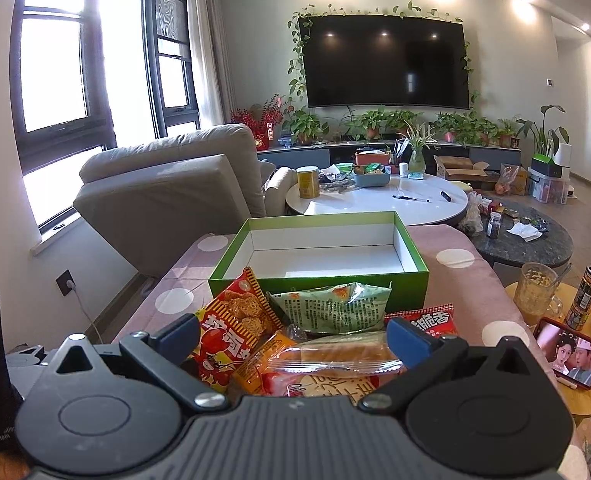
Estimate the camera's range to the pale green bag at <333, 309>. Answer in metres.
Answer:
Somewhere near 0.30 m.
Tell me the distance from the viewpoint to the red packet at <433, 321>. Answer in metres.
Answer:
It's roughly 0.30 m from the lens.
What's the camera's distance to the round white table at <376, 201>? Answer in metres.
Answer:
The depth is 1.02 m.
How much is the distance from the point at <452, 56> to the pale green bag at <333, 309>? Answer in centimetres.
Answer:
I get 292 cm.
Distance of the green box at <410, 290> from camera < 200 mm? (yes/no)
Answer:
no
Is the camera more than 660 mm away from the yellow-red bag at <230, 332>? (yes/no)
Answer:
no
